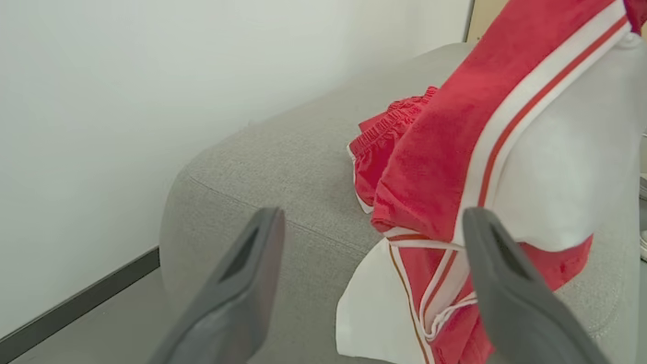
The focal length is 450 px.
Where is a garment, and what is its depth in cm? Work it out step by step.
Pixel: (515, 145)
Edge pixels: (450, 76), (599, 221)
Size in the image = sqrt((599 - 450)**2 + (221 - 76)**2) = 208 px
Real size ~ 10.7 cm
Depth = focal length * real size / size in the image = 450 * 10.7 / 208 = 23.1 cm
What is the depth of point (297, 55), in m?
1.098
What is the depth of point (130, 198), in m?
0.801
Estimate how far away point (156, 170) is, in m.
0.830
